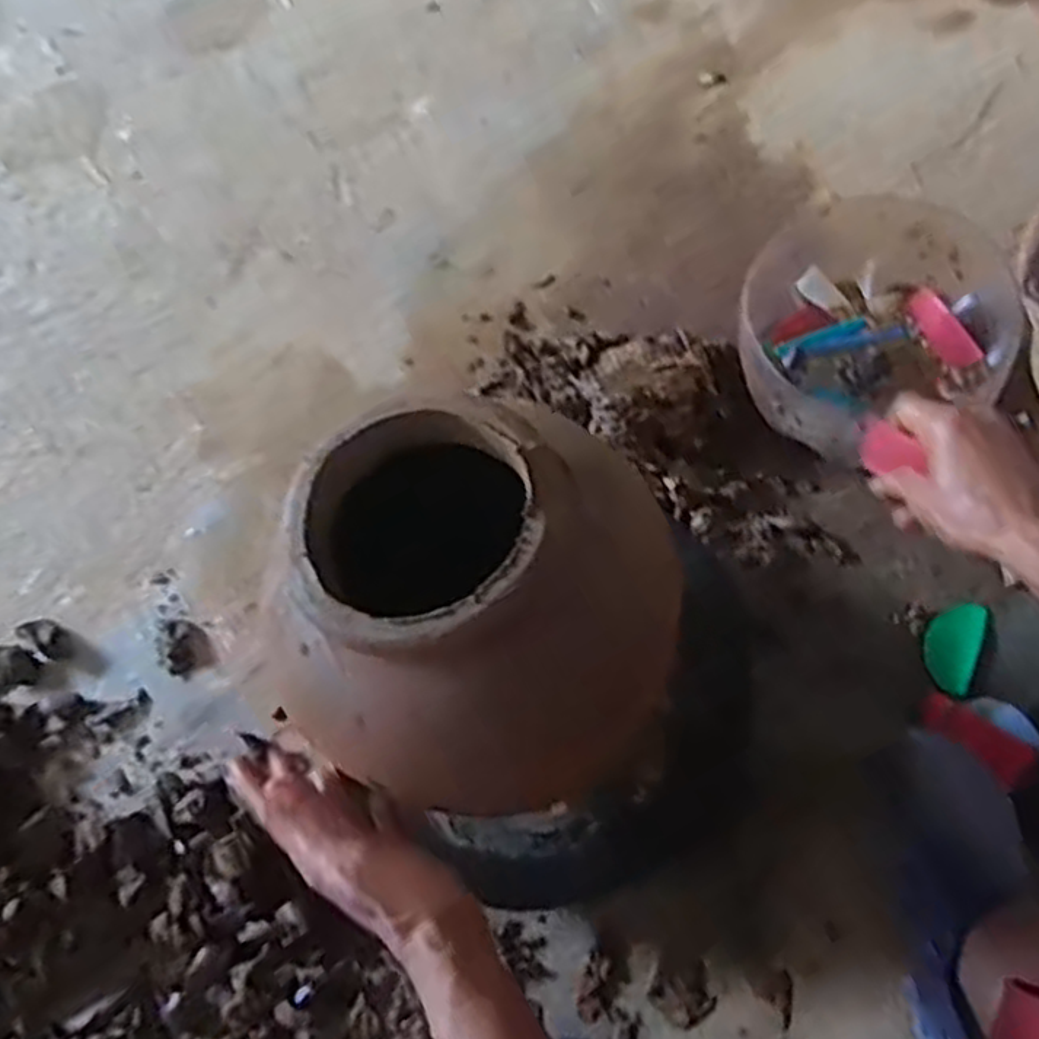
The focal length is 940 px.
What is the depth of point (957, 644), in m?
0.824
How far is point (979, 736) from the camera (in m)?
0.779
